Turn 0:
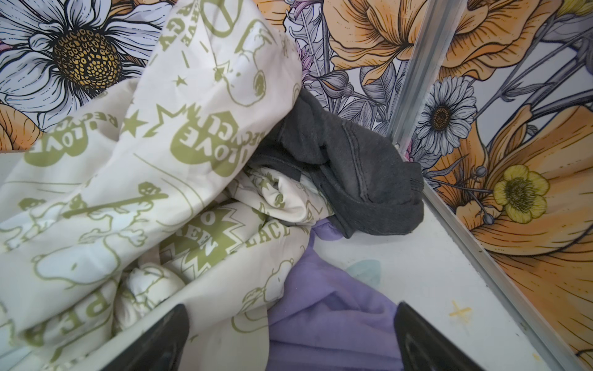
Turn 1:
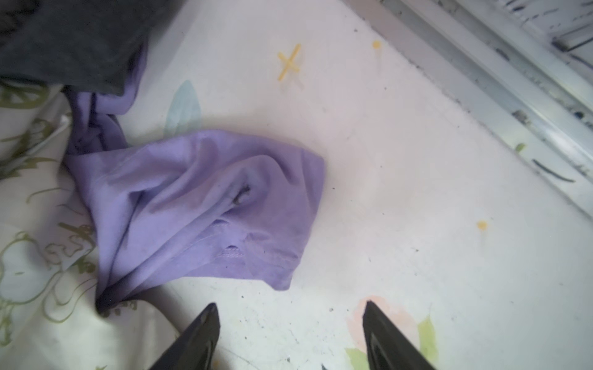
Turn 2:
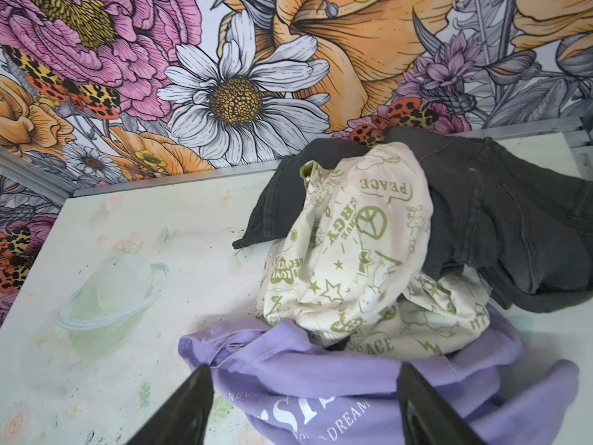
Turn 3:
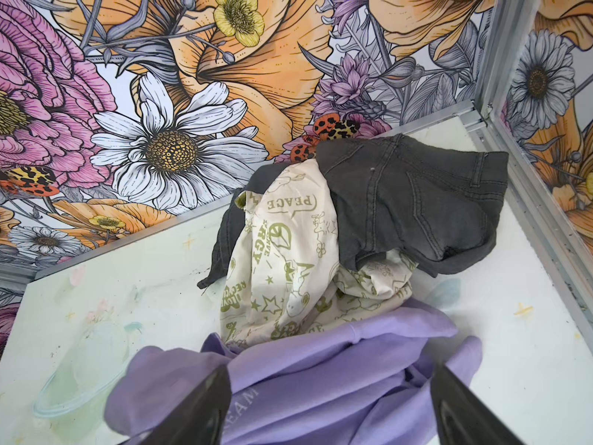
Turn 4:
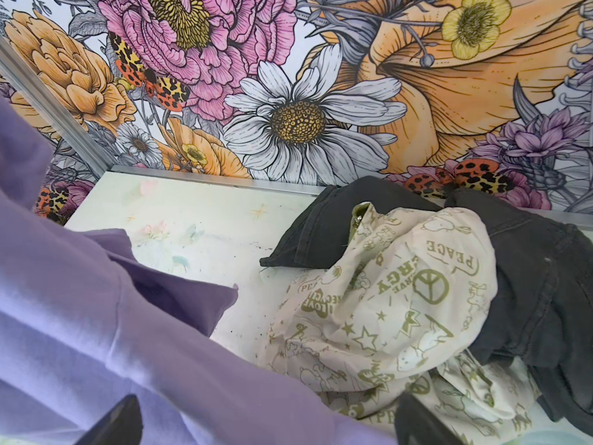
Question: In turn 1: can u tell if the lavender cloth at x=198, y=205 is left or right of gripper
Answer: Left

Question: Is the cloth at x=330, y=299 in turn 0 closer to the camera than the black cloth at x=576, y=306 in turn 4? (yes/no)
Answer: Yes

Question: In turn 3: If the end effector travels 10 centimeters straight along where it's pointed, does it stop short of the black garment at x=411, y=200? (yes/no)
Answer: Yes

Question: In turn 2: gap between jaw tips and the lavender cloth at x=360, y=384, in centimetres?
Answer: 15.4 centimeters

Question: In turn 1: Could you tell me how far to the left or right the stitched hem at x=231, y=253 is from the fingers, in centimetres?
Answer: Left 4.3 centimeters

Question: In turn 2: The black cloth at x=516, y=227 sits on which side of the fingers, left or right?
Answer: Right

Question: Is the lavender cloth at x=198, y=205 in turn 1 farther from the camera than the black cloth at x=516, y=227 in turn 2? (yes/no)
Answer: No

